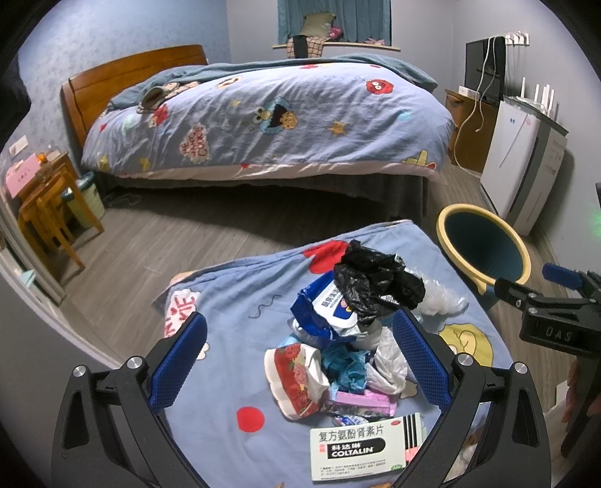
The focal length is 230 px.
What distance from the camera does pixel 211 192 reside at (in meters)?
1.039

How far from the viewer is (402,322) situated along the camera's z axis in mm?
99

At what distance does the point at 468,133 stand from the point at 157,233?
5.983 feet

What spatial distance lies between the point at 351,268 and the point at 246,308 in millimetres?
171

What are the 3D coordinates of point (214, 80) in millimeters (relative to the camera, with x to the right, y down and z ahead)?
(-367, -711, 745)

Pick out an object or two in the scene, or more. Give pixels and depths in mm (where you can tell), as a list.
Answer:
- crumpled black bag [377,283]: 262 mm
- green-and-white medicine box [366,448]

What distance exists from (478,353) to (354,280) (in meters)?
0.245

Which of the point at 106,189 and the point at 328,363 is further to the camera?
the point at 106,189

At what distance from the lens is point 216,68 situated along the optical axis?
0.883 m

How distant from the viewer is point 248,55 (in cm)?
238.6

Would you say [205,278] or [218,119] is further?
[218,119]

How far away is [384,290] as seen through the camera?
0.856ft

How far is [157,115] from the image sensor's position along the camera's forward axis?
0.745 meters

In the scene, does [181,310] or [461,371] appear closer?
[461,371]

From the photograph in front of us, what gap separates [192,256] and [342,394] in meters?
0.699

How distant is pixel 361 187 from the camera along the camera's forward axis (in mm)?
659

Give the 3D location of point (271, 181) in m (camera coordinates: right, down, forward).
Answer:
(-0.097, -0.224, 0.755)

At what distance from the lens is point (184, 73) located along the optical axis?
1.007m
